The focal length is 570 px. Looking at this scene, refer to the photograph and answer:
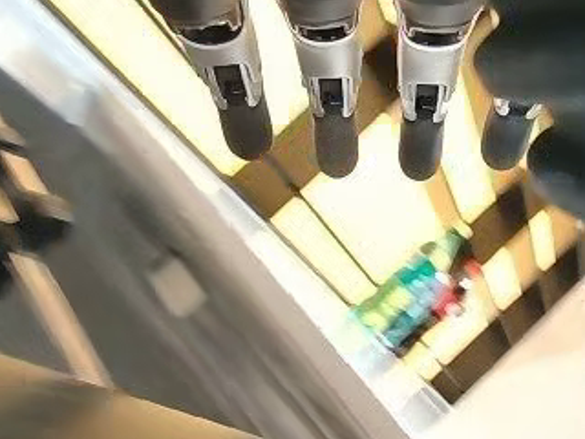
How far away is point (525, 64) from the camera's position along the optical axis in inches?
2.55

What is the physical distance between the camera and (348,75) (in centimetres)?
15.8

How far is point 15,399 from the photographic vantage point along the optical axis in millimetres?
125

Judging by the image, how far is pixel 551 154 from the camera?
0.238 feet
